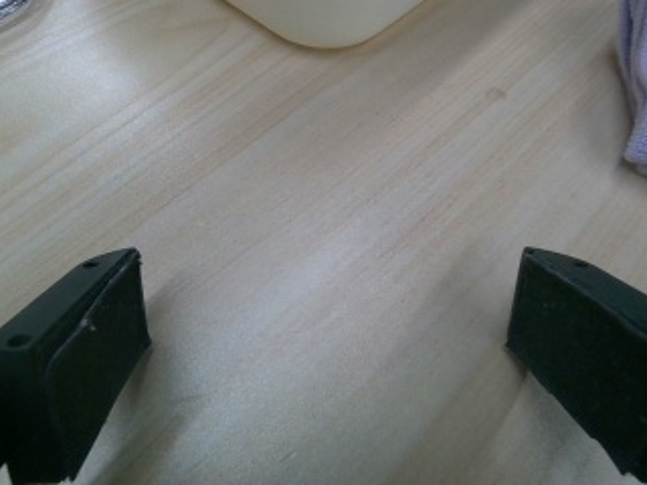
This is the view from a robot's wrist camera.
the surface at (168, 108) observed depth: 13.1 cm
the surface at (561, 285) observed depth: 7.8 cm
the surface at (399, 201) observed depth: 12.2 cm
